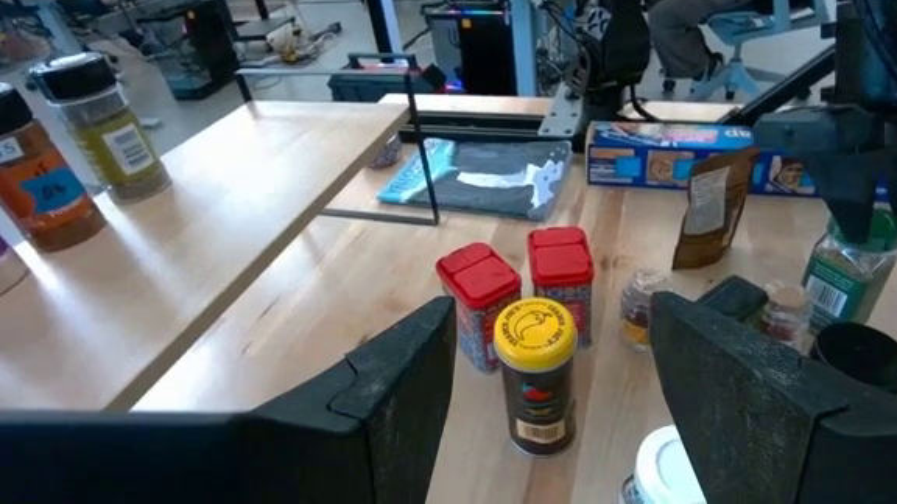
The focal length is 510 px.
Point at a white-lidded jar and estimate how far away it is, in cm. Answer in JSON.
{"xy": [662, 470], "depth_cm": 22.7}
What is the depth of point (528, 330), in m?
0.299
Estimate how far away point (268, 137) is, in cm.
46.8
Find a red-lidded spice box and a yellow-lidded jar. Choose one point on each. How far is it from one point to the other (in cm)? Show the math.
Red-lidded spice box: at (562, 269), depth ≈ 38.0 cm
Yellow-lidded jar: at (534, 324), depth ≈ 30.2 cm
Gap across the image ≈ 3.7 cm
Depth gap = 38.0 − 30.2 = 7.8 cm
Total distance = √(gap across the image² + depth gap²) = √(3.7² + 7.8²) = 8.6 cm
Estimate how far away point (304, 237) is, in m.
0.590
